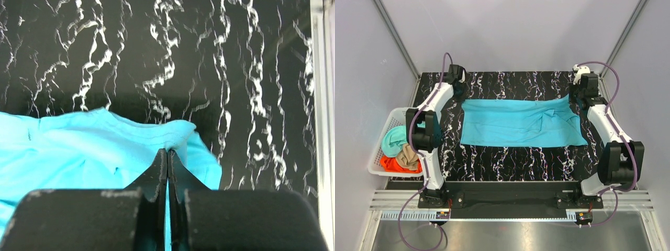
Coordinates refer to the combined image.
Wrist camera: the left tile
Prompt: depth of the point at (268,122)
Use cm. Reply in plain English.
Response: From the viewpoint of this photo, the point at (268,122) is 33.8 centimetres away.

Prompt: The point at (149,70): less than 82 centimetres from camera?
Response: Yes.

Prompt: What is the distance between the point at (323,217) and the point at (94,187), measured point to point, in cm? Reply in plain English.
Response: Taking depth into account, the point at (323,217) and the point at (94,187) are 35.6 centimetres apart.

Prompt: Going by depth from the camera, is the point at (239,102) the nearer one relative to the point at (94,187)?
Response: No.

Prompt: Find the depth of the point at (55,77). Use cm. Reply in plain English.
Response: The photo places the point at (55,77) at a depth of 33.4 centimetres.

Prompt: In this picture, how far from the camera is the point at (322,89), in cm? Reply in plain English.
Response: The distance between the lens and the point at (322,89) is 34.9 centimetres.

